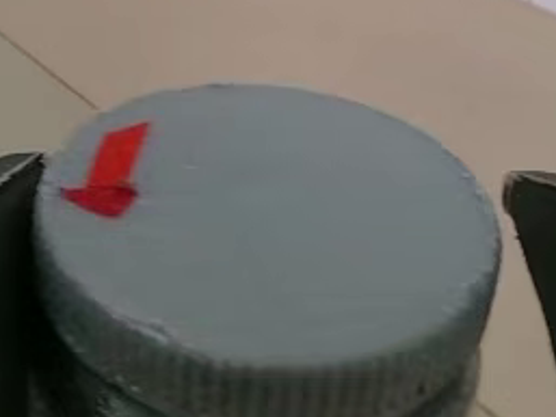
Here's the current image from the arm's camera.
**Question:** what depth is the lid at (267, 251) at
[m] Round it. Digits only.
**Answer:** 0.08

**Question:** what depth is the spot at pixel (260, 331) at
[m] Round it. Digits only.
**Answer:** 0.07

**Question:** what depth is the spot at pixel (353, 415) at
[m] Round it. Digits only.
**Answer:** 0.07

**Question:** what depth is the spot at pixel (117, 148) at
[m] Round it. Digits only.
**Answer:** 0.09

